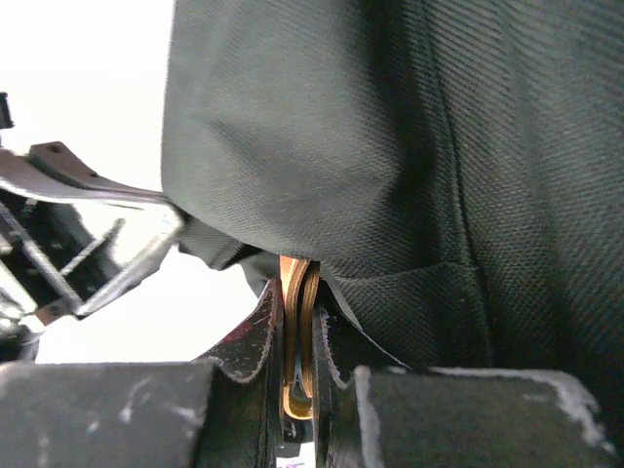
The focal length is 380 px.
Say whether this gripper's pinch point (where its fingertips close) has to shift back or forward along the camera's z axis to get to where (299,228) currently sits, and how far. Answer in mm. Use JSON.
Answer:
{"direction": "back", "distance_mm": 46}

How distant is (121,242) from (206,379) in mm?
187

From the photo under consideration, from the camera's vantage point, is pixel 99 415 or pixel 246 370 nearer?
pixel 99 415

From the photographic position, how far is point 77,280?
0.668 ft

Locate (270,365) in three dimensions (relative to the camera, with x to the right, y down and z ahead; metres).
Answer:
(-0.008, 0.025, 0.073)

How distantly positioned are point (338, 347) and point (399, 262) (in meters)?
0.027

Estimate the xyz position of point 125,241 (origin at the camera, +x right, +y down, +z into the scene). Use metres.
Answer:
(-0.096, 0.002, 0.195)

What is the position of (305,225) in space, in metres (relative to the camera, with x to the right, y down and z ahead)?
(-0.002, -0.003, 0.102)

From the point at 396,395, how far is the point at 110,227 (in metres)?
0.199

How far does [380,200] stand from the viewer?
9.2 centimetres

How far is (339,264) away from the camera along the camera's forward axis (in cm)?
10.1

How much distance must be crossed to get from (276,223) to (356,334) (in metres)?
0.038

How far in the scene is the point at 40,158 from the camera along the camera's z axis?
217 mm

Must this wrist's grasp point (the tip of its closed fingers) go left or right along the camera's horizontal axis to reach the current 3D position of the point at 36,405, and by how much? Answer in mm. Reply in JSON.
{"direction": "left", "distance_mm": 19}

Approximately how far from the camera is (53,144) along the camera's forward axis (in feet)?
0.776

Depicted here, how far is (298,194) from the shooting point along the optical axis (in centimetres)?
10.4

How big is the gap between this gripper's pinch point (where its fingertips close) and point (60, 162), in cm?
17.6

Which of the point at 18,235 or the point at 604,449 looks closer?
the point at 604,449

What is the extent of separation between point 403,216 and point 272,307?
0.046 m

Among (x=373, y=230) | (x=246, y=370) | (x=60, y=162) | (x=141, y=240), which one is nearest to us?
(x=246, y=370)

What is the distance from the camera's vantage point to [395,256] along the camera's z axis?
0.096 metres

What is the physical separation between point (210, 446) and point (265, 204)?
0.084 metres

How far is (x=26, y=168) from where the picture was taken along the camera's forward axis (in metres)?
0.209

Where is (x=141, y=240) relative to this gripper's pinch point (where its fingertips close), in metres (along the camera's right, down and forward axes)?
(-0.082, -0.019, 0.042)

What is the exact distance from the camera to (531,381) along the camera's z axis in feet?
0.110

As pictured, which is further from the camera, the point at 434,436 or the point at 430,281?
the point at 430,281

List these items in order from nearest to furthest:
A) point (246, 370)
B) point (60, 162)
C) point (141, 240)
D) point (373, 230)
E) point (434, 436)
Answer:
point (434, 436) → point (246, 370) → point (373, 230) → point (141, 240) → point (60, 162)
